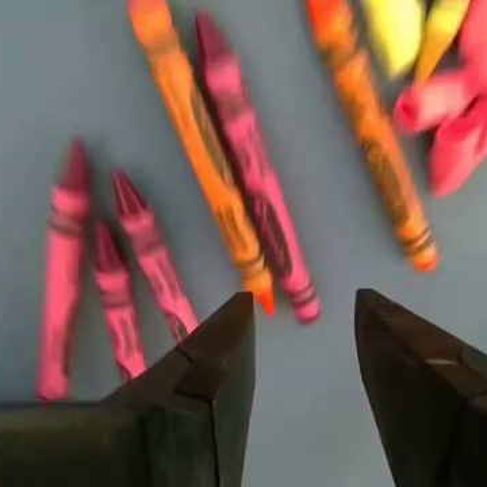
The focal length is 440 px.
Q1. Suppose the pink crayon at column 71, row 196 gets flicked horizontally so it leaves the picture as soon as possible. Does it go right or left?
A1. Left

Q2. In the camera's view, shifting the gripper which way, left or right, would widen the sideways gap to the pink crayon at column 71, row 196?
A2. Right

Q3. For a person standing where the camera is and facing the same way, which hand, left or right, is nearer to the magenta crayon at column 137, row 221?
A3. Left

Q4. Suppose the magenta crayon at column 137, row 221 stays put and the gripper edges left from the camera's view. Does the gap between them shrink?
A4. Yes

